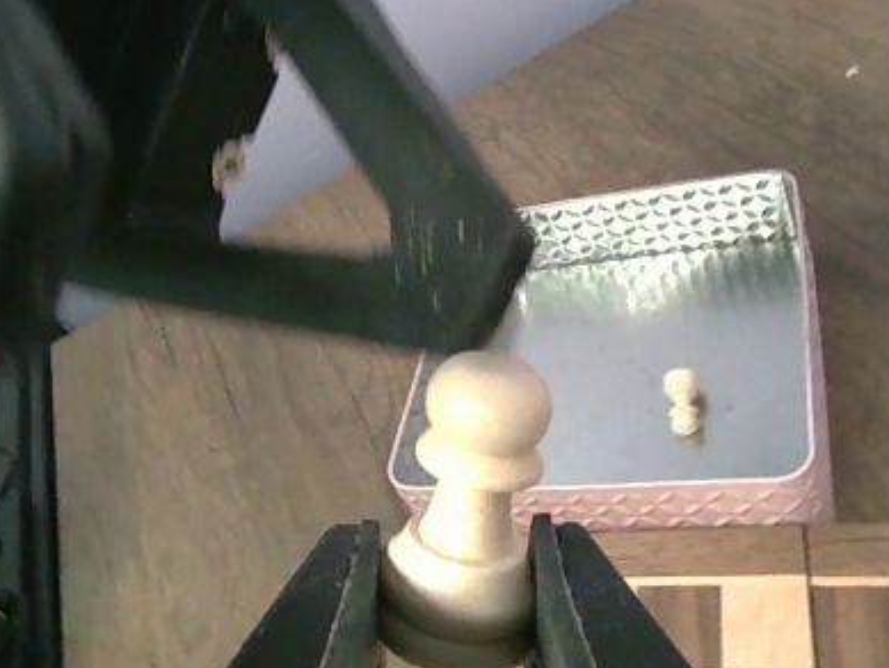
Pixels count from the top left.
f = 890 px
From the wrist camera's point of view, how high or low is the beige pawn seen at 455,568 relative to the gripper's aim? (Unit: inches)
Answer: 0.5 up
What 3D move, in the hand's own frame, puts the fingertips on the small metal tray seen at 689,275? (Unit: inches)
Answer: 4.8 right, 5.2 down, 13.4 forward
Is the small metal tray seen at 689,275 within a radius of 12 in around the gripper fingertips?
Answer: No.
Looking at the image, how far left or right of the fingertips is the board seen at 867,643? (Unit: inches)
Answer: 5.2 right
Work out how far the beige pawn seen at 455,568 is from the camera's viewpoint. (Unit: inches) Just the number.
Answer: 3.1
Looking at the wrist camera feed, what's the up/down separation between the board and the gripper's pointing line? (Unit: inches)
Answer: 6.3 down
